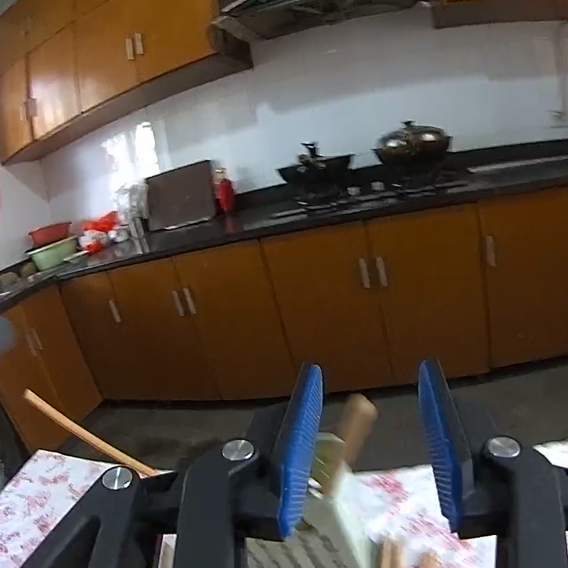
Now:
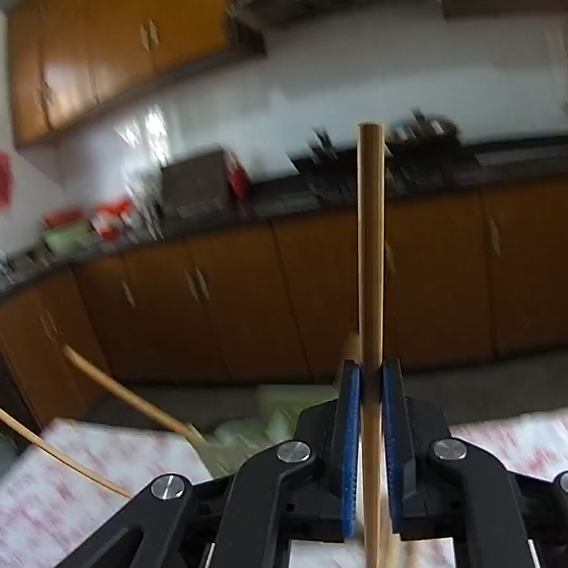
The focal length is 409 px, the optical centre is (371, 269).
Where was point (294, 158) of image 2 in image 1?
[281, 168]
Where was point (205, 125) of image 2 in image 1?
[192, 137]
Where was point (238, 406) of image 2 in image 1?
[229, 427]
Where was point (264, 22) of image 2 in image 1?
[250, 31]
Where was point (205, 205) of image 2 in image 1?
[191, 218]
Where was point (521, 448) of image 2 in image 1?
hidden
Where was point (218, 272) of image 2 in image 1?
[205, 289]
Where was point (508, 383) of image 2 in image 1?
[505, 398]
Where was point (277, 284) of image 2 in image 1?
[266, 301]
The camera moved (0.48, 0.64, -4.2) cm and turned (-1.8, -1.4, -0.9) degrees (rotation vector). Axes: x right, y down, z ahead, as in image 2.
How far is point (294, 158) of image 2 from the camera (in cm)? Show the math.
Same point in image 1: (281, 168)
Lens distortion: small
Corrected for the turn = (281, 168) rotated by (1.8, 1.4, 0.9) degrees = (292, 153)
Shift in y = 153 - 158 = -5 px, too small to triangulate
Depth by eye ~ 150.9 cm
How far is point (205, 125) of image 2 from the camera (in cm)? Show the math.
Same point in image 1: (192, 137)
Lens distortion: too large to triangulate
Depth by eye ~ 183.5 cm
